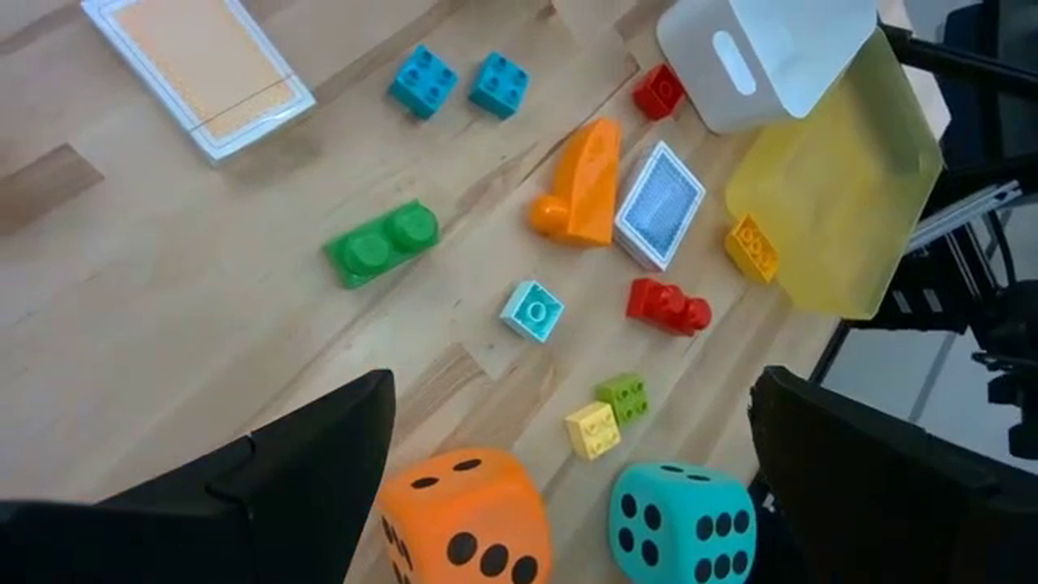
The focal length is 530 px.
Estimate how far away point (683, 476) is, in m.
0.39
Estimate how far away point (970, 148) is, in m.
1.45
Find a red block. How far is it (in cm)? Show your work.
Position in the image: (672, 310)
Edge pixels: (632, 293), (708, 323)
Size in the image = sqrt((708 - 632)^2 + (323 - 293)^2) = 82 px
Actual size ≈ 6.7 cm
Distance from the camera = focal length * actual size / size in the image = 530 * 6.7 / 82 = 43.3 cm
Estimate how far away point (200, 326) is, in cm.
28.8
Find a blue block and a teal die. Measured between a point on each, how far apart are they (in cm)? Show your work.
Blue block: pixel (427, 80), depth ≈ 33.6 cm
Teal die: pixel (683, 519), depth ≈ 35.5 cm
Offset in the image plane ≈ 33.7 cm
Depth offset = 35.5 - 33.6 = 1.9 cm
Distance = sqrt(offset in the image plane^2 + depth offset^2) = sqrt(33.7^2 + 1.9^2) = 33.8 cm
